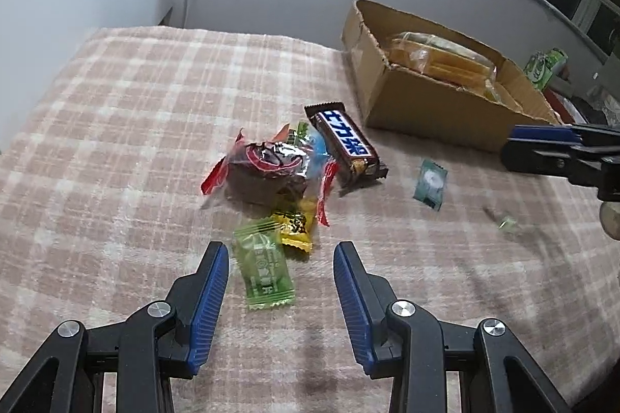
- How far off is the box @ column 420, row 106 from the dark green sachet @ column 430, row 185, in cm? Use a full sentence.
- The direct distance between the dark green sachet @ column 430, row 185 and the box @ column 420, row 106 works out to 6.5 centimetres.
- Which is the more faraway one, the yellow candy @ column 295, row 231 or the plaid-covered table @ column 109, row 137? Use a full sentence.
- Of the yellow candy @ column 295, row 231 and the plaid-covered table @ column 109, row 137, the one farther from the camera is the plaid-covered table.
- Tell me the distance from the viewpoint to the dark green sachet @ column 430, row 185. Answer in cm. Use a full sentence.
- The distance from the camera to the dark green sachet @ column 430, row 185 is 22.6 centimetres.
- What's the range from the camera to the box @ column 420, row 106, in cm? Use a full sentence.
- The box @ column 420, row 106 has a depth from the camera of 23.6 centimetres.
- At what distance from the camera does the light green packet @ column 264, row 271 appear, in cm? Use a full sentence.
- The light green packet @ column 264, row 271 has a depth from the camera of 15.2 centimetres.
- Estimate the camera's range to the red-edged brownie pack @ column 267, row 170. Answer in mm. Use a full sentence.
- The camera is separated from the red-edged brownie pack @ column 267, row 170 by 170 millimetres.
